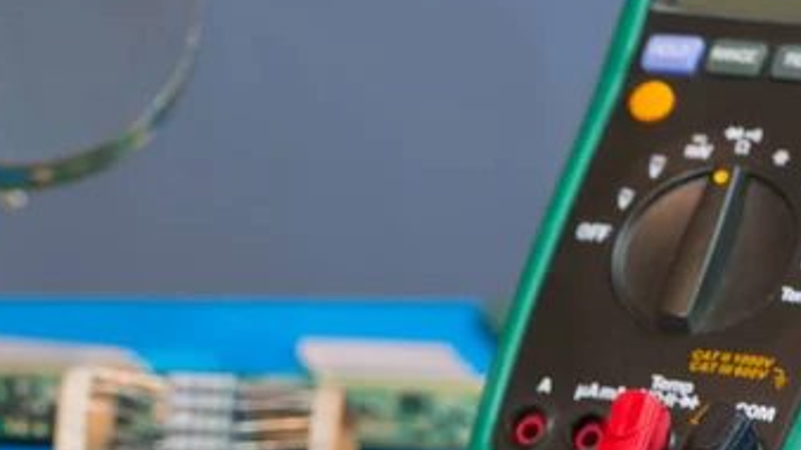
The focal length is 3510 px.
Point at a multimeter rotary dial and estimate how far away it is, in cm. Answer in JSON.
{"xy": [705, 249], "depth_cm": 79.9}
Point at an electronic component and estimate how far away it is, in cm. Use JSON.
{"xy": [368, 401], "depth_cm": 96.0}
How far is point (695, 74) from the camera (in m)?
0.82
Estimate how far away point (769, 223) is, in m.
0.80
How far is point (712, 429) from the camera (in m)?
0.77
